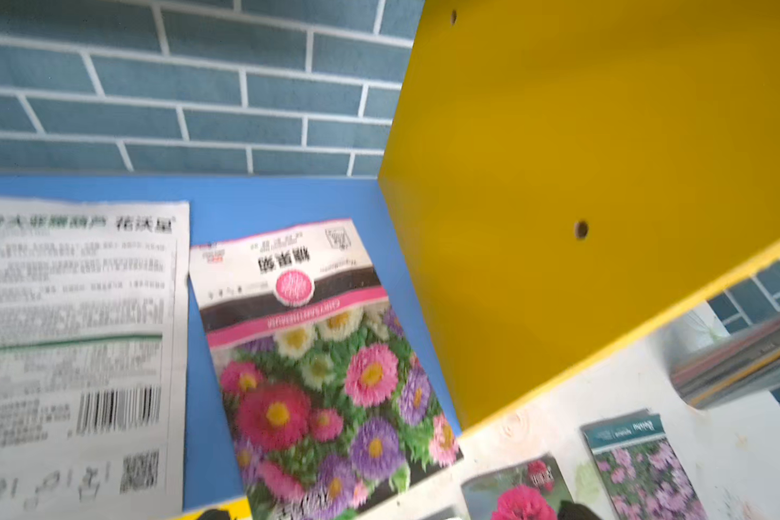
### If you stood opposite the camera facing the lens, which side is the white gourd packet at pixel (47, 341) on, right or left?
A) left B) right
B)

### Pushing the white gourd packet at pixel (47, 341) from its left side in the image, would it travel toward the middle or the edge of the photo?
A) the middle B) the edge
A)

